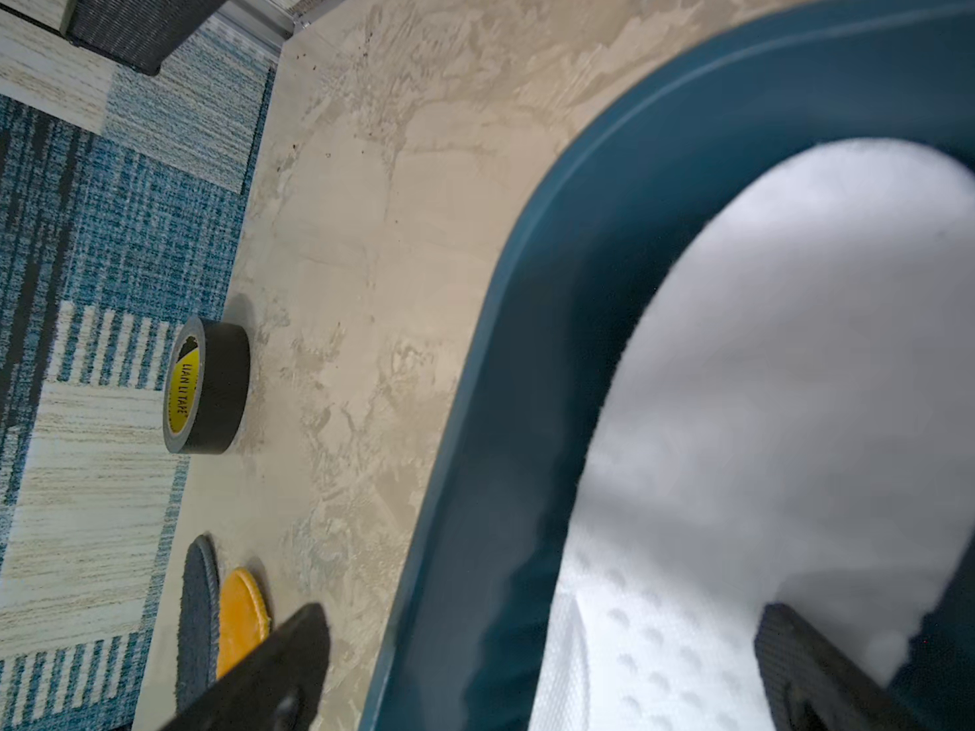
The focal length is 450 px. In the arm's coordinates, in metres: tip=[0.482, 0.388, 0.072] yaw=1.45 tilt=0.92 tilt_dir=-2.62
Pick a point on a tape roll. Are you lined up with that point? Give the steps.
Tape roll: at (206, 380)
Where the gripper would land if it went straight down: (605, 613)
Gap right in the picture ≈ -0.340 m
Gap up in the picture ≈ 0.100 m
Picture right, in the arm's axes = (cos(yaw), sin(yaw)) = (cos(1.45), sin(1.45)) = (0.121, 0.993)
Picture up, in the arm's axes = (-sin(yaw), cos(yaw)) = (-0.993, 0.121)
Move = gap right × picture right + gap up × picture up = -0.340 × (0.121, 0.993) + 0.100 × (-0.993, 0.121) = (-0.140, -0.326) m
Target = tip + move = (0.482, 0.388) + (-0.140, -0.326) = (0.342, 0.062) m
Length of the move = √((-0.140)² + (-0.326)²) = 0.355 m
Lined up (within 0.02 m)? 0.355 ≥ 0.02, so no
